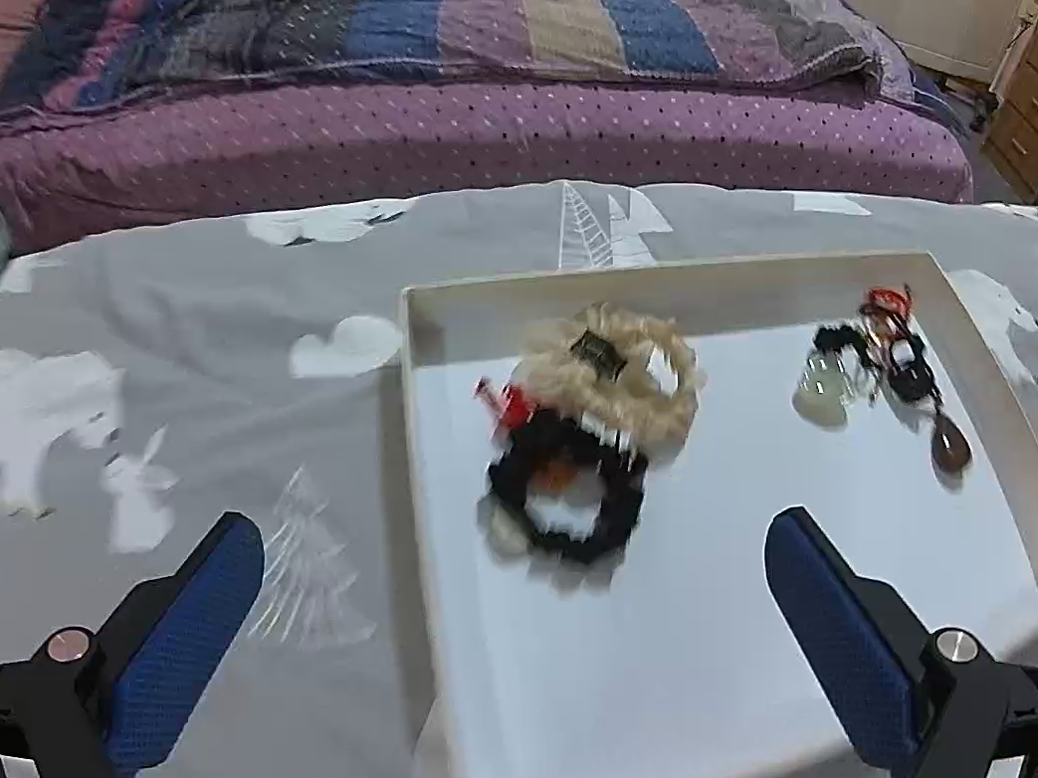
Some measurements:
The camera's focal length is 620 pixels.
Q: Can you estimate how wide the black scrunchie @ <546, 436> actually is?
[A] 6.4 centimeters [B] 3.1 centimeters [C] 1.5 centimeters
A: [A] 6.4 centimeters
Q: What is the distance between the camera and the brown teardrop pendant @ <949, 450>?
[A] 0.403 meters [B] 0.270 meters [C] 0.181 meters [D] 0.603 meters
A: [B] 0.270 meters
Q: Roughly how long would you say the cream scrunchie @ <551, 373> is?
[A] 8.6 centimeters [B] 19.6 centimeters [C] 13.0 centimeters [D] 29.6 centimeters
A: [A] 8.6 centimeters
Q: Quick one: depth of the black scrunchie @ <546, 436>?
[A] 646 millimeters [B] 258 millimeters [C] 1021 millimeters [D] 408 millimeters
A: [B] 258 millimeters
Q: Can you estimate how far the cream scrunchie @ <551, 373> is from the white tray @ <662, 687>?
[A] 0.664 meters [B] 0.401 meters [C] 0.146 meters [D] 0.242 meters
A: [C] 0.146 meters
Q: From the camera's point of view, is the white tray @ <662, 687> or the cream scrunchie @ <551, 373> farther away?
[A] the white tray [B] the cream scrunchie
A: [B] the cream scrunchie
